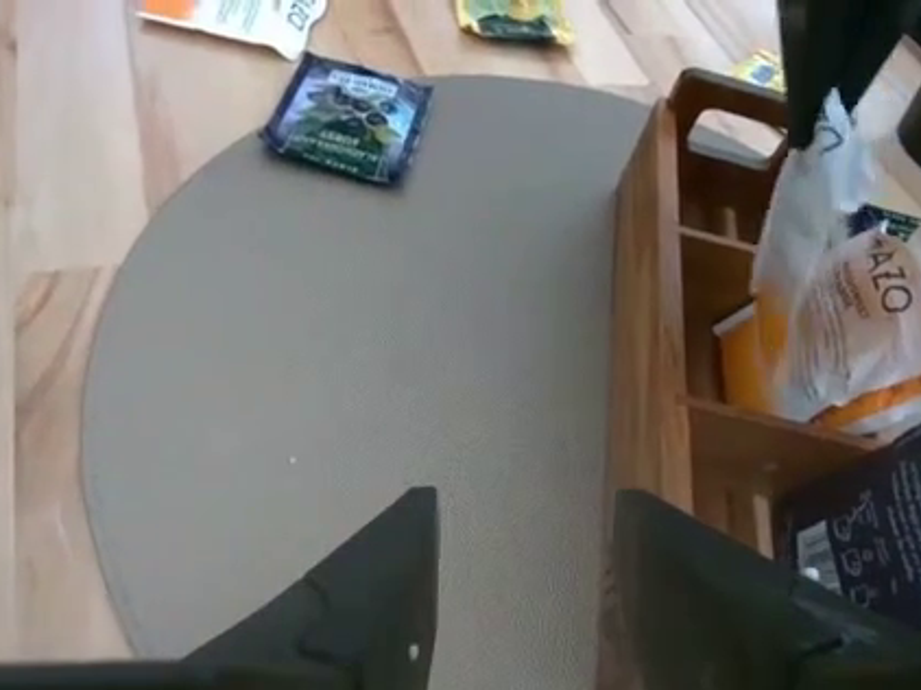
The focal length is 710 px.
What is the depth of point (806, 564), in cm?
21.7
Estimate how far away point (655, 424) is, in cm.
21.0
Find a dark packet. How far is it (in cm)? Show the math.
Position in the image: (345, 127)
Edges: (281, 98), (417, 140)
Size in the image = √((417 − 281)² + (140 − 98)²) = 142 px
Actual size ≈ 6.4 cm
Depth = focal length × actual size ÷ size in the image = 710 × 6.4 ÷ 142 = 32.0 cm
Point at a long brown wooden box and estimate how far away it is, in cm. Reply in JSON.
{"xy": [708, 455], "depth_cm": 22.9}
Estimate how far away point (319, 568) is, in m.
0.076
